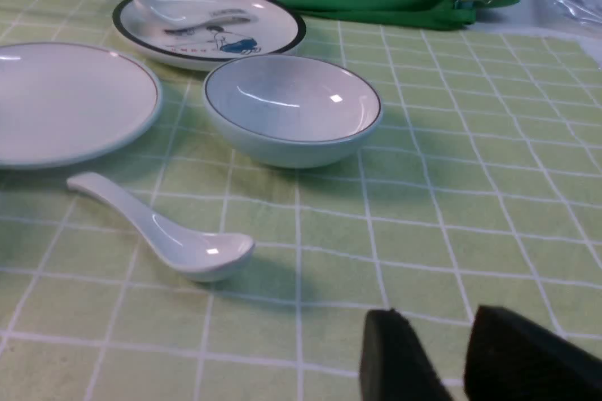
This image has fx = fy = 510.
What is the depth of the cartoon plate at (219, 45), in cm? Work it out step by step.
Physical span ~ 16.9 cm
Opposite edges: (121, 35), (304, 35)
Span in the image = 304 - 121 = 183 px
Distance from the camera = focal length * physical span / span in the image = 510 * 16.9 / 183 = 47.1 cm
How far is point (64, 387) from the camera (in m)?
0.231
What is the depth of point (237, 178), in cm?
35.3
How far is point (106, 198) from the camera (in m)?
0.316
